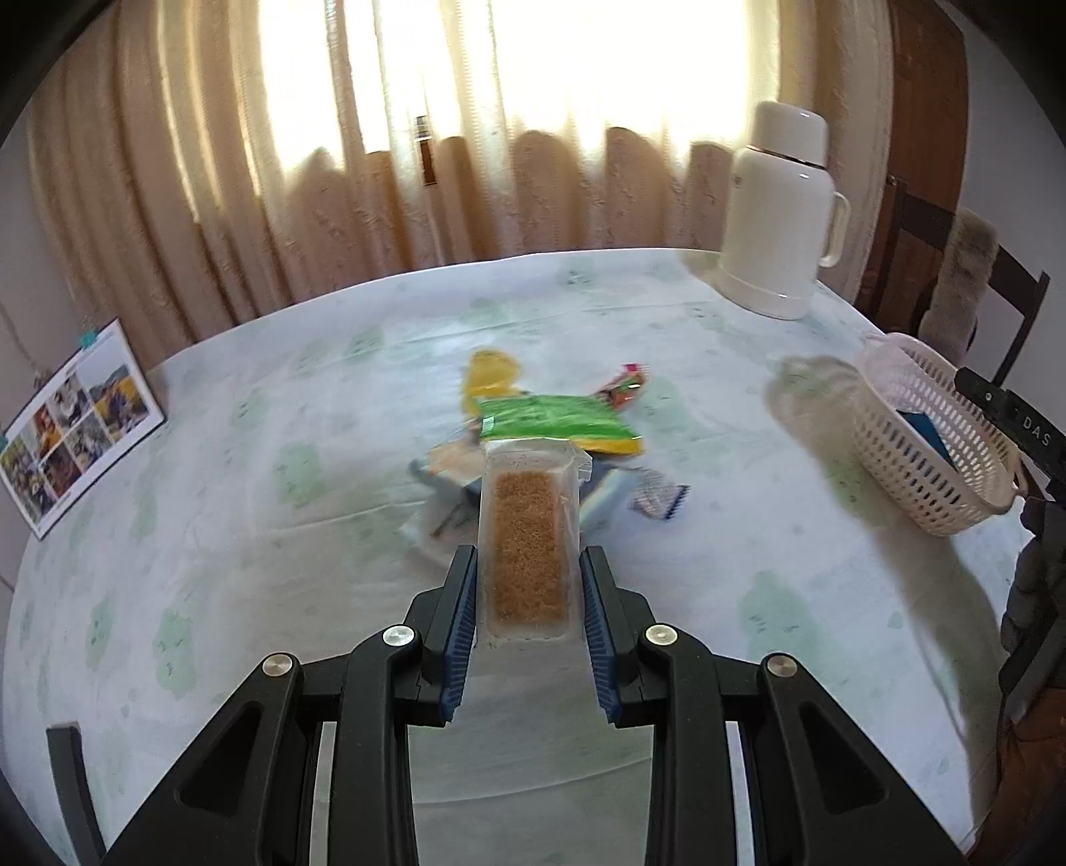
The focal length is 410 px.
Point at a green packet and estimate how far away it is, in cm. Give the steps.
Position in the image: (586, 422)
Edges: (482, 411), (630, 428)
Apparent span = sqrt((630 - 482)**2 + (428 - 411)**2) = 149 px
Real span ~ 8.6 cm
Depth = focal length * real span / apparent span = 410 * 8.6 / 149 = 23.7 cm
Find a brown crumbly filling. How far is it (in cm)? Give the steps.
Position in the image: (527, 581)
Edges: (493, 547), (559, 547)
Apparent span = 559 - 493 = 66 px
Real span ~ 2.0 cm
Depth = focal length * real span / apparent span = 410 * 2.0 / 66 = 12.4 cm
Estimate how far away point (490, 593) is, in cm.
11.2
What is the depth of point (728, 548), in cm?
21.1
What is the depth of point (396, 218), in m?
0.718
